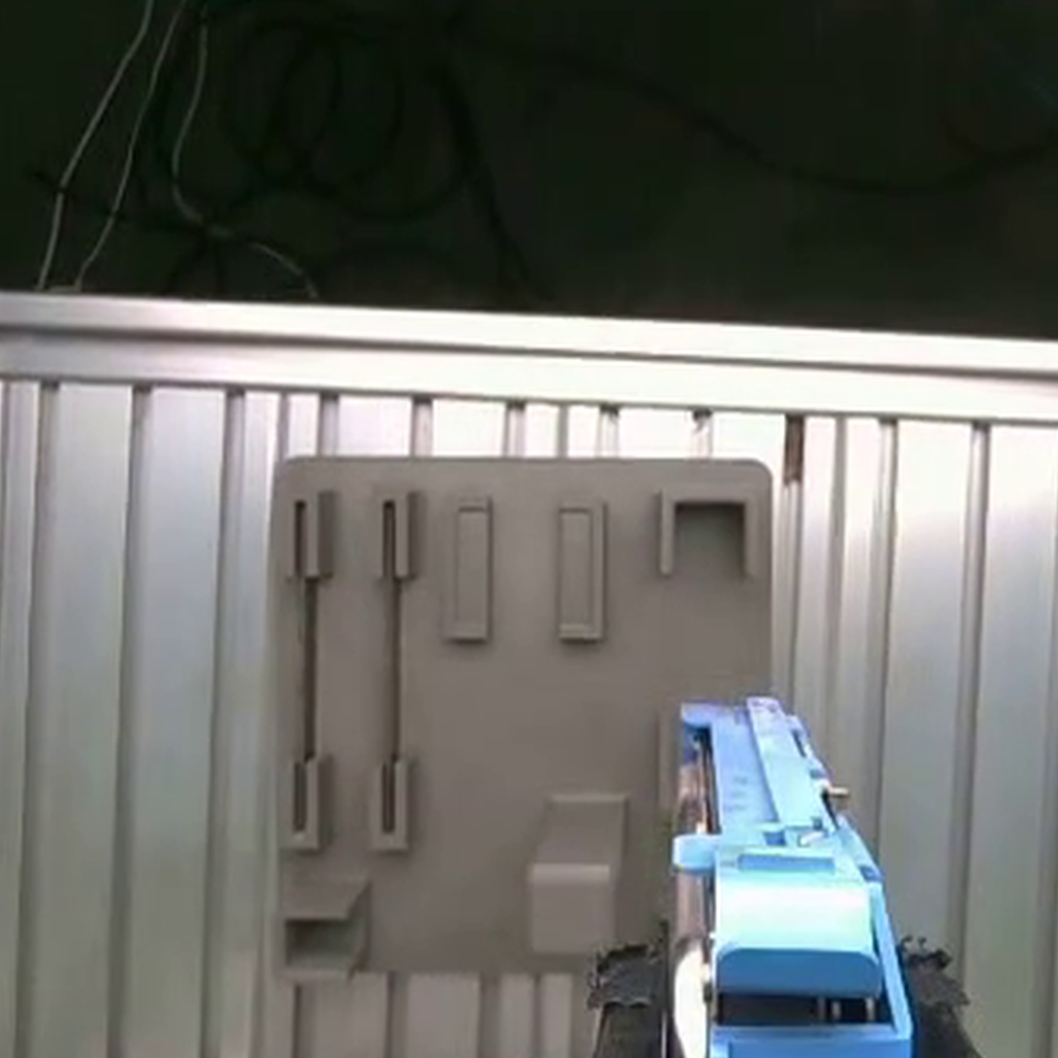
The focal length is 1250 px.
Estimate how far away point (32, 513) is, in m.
0.525
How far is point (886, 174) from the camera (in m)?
1.377
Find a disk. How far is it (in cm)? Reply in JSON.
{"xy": [764, 814], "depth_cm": 17.4}
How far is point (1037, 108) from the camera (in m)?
1.378
